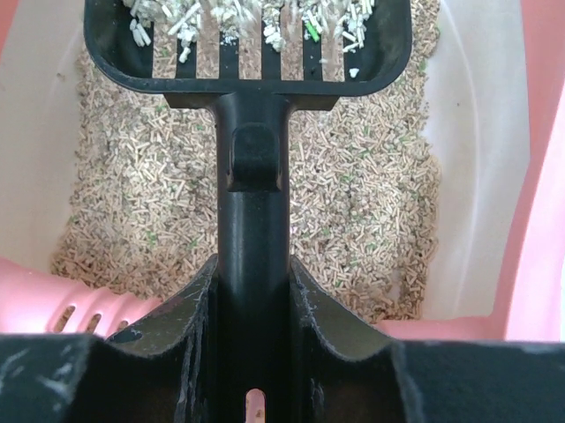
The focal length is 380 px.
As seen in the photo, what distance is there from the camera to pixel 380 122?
26.1 centimetres

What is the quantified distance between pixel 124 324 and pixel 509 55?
24.0cm

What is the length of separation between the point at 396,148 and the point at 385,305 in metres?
0.104

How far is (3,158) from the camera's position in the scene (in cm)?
18.8

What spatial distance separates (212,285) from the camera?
11.5 centimetres

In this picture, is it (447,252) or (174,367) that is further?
(447,252)

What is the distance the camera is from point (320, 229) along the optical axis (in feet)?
0.762

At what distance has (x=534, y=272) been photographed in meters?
0.141

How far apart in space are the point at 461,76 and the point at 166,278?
234mm

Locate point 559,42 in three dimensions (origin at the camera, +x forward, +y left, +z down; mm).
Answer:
(147, -105, -64)

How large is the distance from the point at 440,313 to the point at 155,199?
0.618 feet

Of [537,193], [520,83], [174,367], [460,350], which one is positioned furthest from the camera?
[520,83]

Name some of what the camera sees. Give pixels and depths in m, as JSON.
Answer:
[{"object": "grey-beige litter", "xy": [149, 203], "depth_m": 0.233}, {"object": "black slotted scoop", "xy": [251, 53], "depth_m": 0.130}]

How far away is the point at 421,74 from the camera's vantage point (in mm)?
278

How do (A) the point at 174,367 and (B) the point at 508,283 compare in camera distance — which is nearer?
(A) the point at 174,367

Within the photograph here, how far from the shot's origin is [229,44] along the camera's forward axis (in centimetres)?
12.9

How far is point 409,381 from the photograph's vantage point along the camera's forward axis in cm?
3.9

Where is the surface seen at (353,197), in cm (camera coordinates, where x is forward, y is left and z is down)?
(24.1, -4.4, -0.9)
